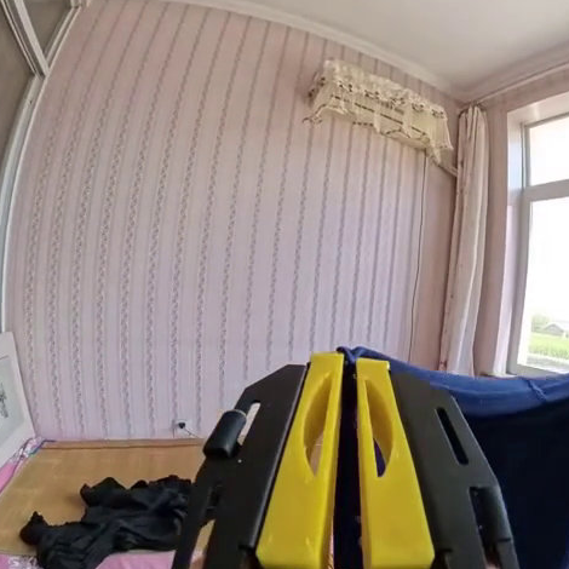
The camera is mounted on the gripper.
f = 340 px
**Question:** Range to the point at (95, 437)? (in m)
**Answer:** The point at (95, 437) appears at a camera distance of 1.645 m.

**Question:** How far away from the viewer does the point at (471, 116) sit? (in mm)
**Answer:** The camera is separated from the point at (471, 116) by 2291 mm.

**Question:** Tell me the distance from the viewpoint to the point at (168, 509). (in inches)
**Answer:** The point at (168, 509) has a depth from the camera of 40.0 in.

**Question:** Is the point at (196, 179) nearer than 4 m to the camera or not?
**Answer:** yes

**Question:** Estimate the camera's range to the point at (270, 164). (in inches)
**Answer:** The camera sees the point at (270, 164) at a depth of 77.4 in.

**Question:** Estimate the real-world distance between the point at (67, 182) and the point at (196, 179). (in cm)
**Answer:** The 3D distance between the point at (67, 182) and the point at (196, 179) comes to 70.2 cm.

